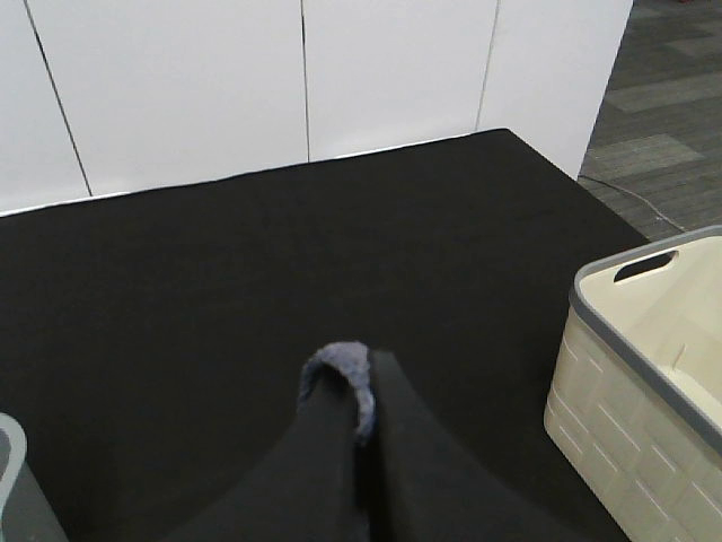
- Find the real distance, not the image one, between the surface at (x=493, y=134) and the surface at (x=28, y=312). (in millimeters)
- 908 mm
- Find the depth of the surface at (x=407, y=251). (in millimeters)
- 880 mm
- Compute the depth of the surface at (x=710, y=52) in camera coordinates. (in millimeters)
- 3388 mm
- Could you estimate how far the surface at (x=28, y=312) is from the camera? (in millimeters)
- 767 mm
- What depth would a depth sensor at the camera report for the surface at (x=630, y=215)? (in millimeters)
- 2084 mm
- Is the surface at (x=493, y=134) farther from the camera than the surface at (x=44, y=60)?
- yes
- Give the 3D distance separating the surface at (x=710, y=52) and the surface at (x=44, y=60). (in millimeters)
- 3741 mm
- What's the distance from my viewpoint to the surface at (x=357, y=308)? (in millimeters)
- 779 mm
